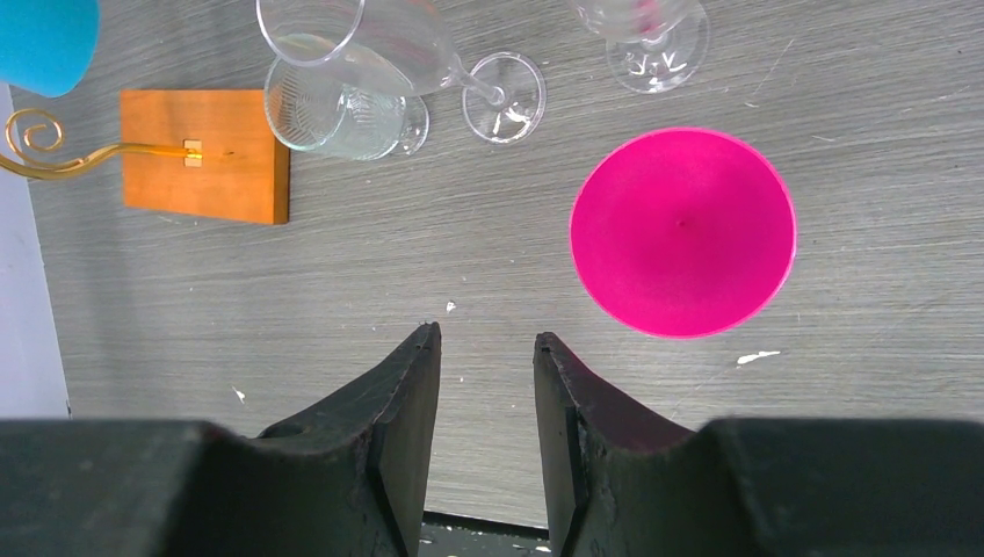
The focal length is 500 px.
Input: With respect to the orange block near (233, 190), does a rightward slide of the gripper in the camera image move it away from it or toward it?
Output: away from it
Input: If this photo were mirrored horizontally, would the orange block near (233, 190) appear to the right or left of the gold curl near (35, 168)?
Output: left
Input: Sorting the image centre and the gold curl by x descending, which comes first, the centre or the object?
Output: the centre
